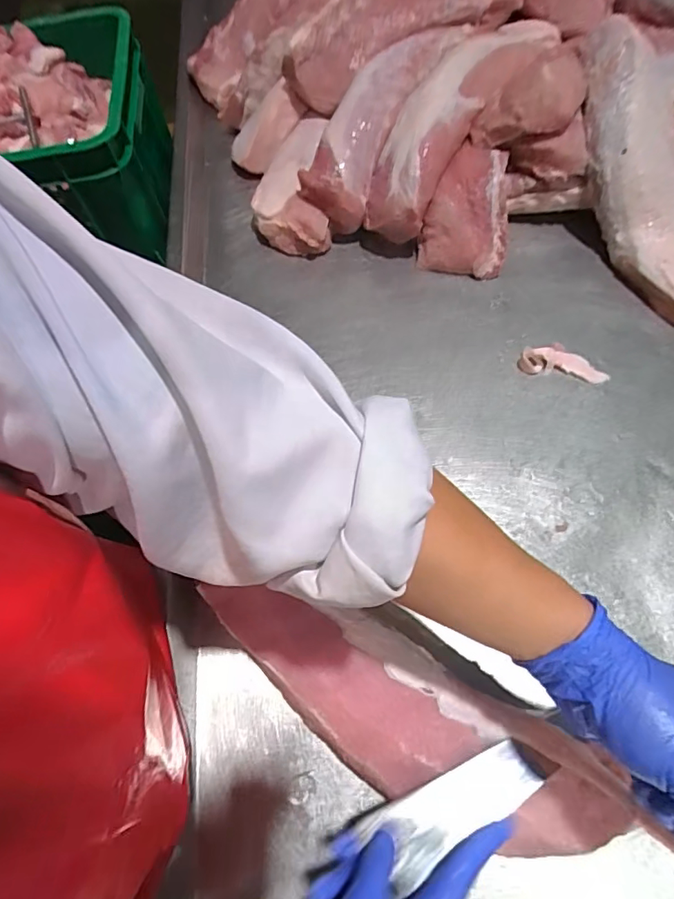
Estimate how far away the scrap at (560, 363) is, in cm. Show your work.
Endpoints: (517, 362), (609, 376)
True span ~ 11.6 cm
Span in the image = sqrt((609 - 517)**2 + (376 - 362)**2) = 93 px
Focal length ~ 510 px
Depth = focal length * true span / span in the image = 510 * 11.6 / 93 = 63.6 cm
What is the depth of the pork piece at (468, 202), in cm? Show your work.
Endpoints: (478, 147), (456, 275)
True span ~ 18.5 cm
Span in the image = sqrt((478 - 456)**2 + (275 - 147)**2) = 130 px
Depth = focal length * true span / span in the image = 510 * 18.5 / 130 = 72.6 cm
